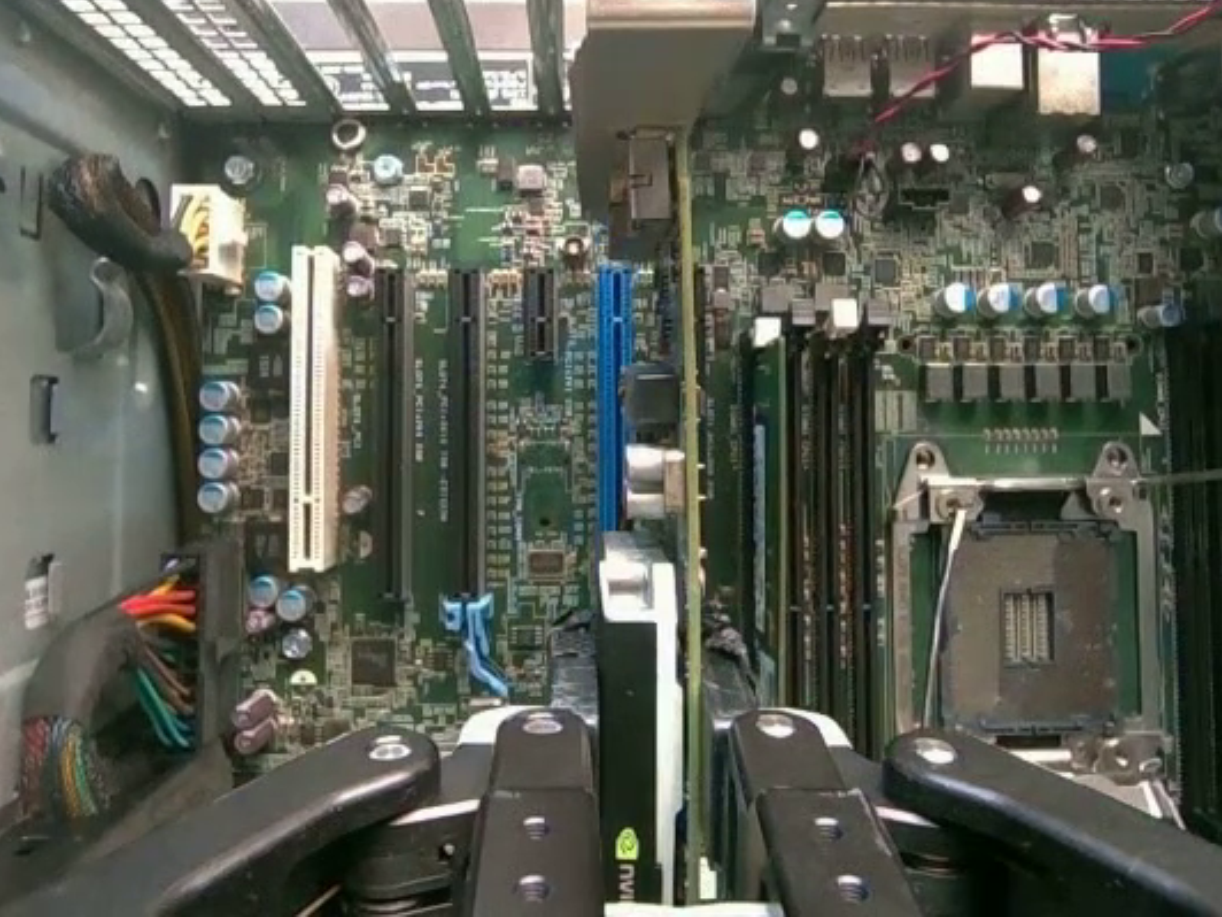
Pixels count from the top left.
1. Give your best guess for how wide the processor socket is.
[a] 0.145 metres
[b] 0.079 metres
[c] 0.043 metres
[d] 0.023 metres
b
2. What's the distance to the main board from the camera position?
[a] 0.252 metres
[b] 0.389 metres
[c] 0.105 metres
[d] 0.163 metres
a
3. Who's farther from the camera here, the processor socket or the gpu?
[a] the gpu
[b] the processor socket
b
